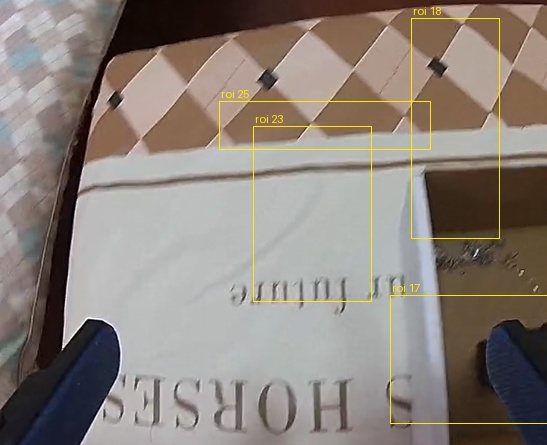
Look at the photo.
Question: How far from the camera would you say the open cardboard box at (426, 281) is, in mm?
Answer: 166

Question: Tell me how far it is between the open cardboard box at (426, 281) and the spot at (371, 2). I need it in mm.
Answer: 935

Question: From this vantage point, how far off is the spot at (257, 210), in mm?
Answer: 268

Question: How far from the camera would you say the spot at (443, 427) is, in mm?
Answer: 143

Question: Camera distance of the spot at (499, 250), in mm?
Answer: 232

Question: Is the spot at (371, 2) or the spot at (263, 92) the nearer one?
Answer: spot at (263, 92)

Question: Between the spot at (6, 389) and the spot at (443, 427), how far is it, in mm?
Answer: 297

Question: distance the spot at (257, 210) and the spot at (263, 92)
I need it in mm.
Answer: 88

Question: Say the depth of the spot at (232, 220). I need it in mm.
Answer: 268

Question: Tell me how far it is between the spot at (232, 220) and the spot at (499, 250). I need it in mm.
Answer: 158

